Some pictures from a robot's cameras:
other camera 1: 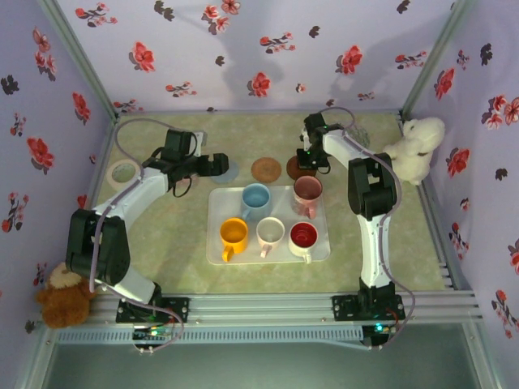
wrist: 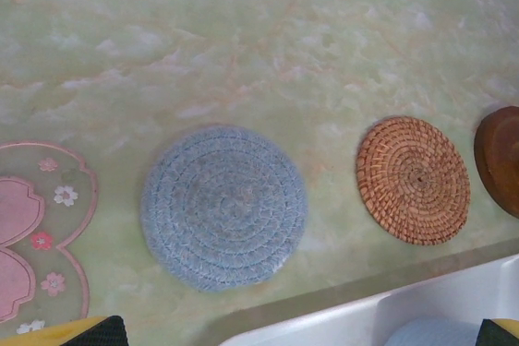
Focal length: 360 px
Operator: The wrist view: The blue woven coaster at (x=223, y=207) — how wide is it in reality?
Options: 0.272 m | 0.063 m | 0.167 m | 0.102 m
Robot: 0.102 m
